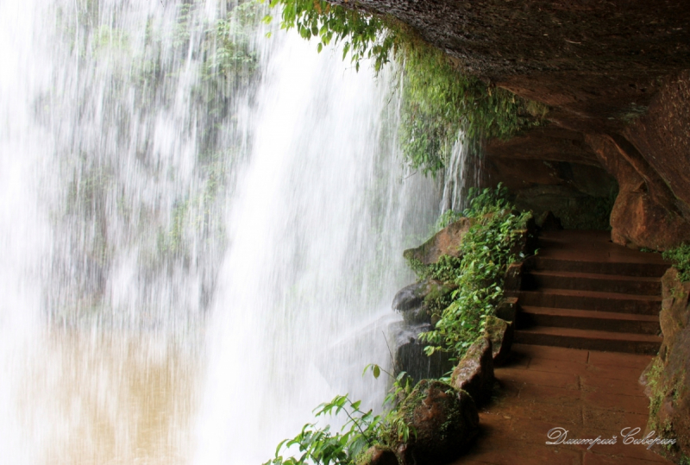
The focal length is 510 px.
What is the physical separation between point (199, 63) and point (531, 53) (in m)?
12.6

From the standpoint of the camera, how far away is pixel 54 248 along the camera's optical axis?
1470 centimetres

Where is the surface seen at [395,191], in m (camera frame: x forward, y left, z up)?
(12.16, -1.21, 0.99)

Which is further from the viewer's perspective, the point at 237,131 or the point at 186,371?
the point at 237,131

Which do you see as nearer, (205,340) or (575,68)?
(575,68)

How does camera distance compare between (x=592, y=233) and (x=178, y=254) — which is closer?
(x=592, y=233)

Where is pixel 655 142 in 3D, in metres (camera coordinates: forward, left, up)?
(3.63, -2.22, 0.64)

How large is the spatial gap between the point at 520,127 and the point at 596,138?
1.18 metres

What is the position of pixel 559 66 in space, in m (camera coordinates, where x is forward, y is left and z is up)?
(3.12, -1.32, 1.02)

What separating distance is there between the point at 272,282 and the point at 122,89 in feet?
23.4

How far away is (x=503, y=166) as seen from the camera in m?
11.3

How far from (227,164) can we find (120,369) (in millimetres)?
5958

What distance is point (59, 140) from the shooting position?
46.9ft

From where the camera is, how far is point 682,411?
3555 millimetres

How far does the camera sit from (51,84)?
13945 millimetres

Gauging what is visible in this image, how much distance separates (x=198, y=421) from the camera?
8742 millimetres

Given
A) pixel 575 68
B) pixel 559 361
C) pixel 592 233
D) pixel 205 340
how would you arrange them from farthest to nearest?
1. pixel 205 340
2. pixel 592 233
3. pixel 559 361
4. pixel 575 68

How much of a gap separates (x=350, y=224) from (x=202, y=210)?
449 centimetres

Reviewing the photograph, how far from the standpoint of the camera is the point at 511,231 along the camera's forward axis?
25.9 feet

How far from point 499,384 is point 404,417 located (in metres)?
1.55

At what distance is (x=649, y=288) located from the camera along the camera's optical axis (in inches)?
267

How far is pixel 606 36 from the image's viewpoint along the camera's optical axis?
2.37m

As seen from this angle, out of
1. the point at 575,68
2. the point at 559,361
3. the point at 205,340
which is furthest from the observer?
the point at 205,340
